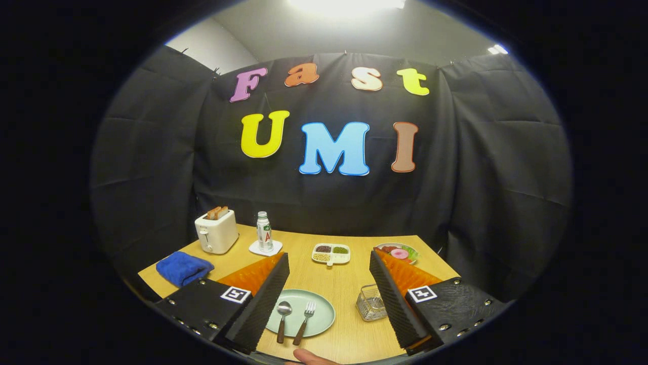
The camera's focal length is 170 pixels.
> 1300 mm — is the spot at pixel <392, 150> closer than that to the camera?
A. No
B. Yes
B.
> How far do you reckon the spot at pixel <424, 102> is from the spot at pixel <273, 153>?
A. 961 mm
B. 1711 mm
A.
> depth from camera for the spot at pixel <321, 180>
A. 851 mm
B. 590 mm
A.
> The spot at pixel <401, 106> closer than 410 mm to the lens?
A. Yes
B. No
B.
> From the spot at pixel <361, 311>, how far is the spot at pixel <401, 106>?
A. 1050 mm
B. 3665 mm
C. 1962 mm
A.
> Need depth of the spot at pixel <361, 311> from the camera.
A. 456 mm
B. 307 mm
B.
